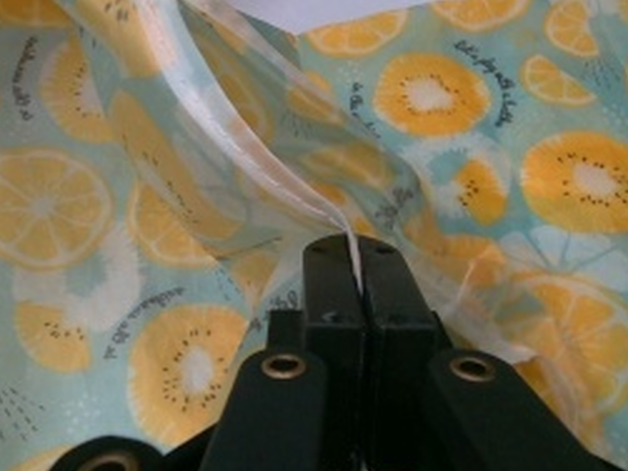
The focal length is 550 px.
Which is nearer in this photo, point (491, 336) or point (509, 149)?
point (491, 336)

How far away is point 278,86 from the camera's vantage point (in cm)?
13.2

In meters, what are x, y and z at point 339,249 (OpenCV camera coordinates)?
(0.004, 0.003, 0.100)

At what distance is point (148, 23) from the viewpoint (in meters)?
0.113

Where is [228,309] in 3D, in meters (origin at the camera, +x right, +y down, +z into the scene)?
(-0.029, 0.025, 0.182)

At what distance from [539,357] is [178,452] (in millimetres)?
127

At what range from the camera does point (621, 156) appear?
0.200 meters

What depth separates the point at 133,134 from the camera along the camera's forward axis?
0.452ft

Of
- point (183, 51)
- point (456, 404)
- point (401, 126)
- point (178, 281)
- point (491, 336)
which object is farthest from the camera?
point (401, 126)

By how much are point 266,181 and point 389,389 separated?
0.163 ft

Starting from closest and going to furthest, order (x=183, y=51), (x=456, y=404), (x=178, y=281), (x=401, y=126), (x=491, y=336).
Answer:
(x=456, y=404) → (x=183, y=51) → (x=491, y=336) → (x=178, y=281) → (x=401, y=126)

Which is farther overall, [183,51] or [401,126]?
[401,126]

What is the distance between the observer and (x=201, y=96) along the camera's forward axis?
0.108 meters

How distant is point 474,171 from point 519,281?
0.049 m

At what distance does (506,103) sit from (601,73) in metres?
0.040

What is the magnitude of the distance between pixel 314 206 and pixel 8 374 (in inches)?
5.05

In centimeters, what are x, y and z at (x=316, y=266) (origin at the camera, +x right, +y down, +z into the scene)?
(0.0, 0.5, 9.2)

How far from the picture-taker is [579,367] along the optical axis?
0.159m

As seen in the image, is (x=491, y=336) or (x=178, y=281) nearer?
(x=491, y=336)

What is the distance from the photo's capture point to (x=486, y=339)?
16.4cm

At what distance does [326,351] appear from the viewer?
2.98 inches

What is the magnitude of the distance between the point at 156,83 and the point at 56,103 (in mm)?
101

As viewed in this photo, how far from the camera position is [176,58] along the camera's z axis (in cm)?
11.0
